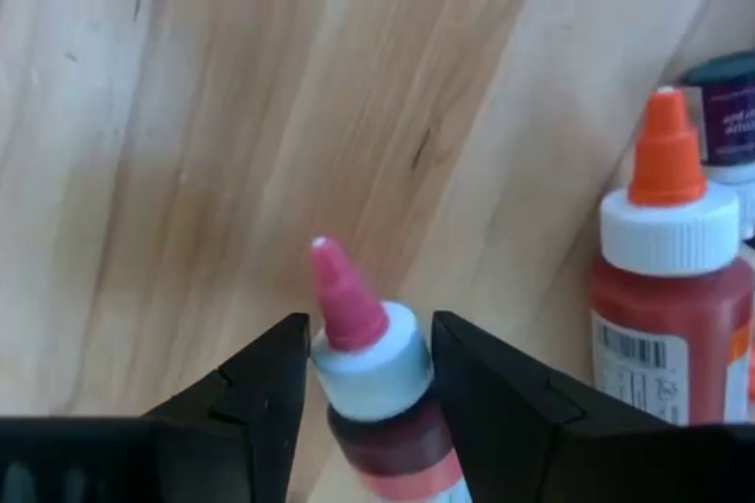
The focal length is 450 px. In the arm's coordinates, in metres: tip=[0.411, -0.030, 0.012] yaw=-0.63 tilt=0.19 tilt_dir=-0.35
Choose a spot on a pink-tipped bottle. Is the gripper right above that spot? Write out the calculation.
Pink-tipped bottle: at (362, 366)
Where the gripper would land: (373, 335)
Gap right in the picture ≈ -0.005 m
Gap up in the picture ≈ -0.002 m
Picture right, in the arm's axes = (cos(yaw), sin(yaw)) = (cos(-0.63), sin(-0.63)) = (0.808, -0.589)
Picture up, in the arm's axes = (-sin(yaw), cos(yaw)) = (0.589, 0.808)
Move = gap right * picture right + gap up * picture up = -0.005 * (0.808, -0.589) + (-0.002) * (0.589, 0.808) = (-0.005, 0.001) m
Goal = tip + move = (0.411, -0.030) + (-0.005, 0.001) = (0.406, -0.029) m
Distance to move = sqrt((-0.005)^2 + 0.001^2) = 0.005 m
Lined up (within 0.02 m)? 0.005 < 0.02, so yes
